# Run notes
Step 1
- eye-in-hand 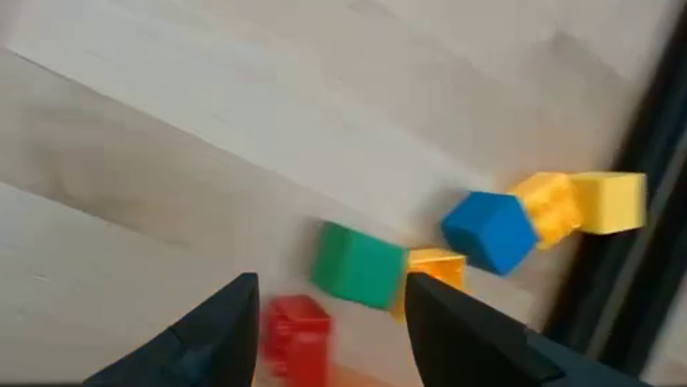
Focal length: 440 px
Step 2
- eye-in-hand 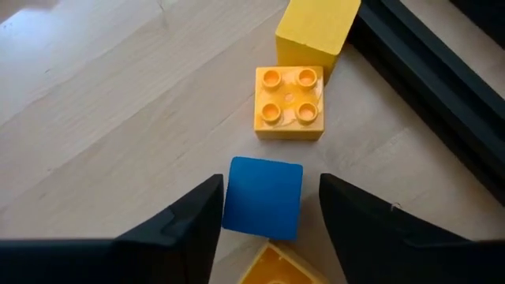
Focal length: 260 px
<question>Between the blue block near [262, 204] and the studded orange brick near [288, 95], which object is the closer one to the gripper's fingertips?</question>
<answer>The blue block.</answer>
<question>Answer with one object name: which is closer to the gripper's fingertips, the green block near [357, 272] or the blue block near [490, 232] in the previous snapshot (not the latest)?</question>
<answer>The green block.</answer>
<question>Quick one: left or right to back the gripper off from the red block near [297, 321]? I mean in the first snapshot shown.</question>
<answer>Right.</answer>
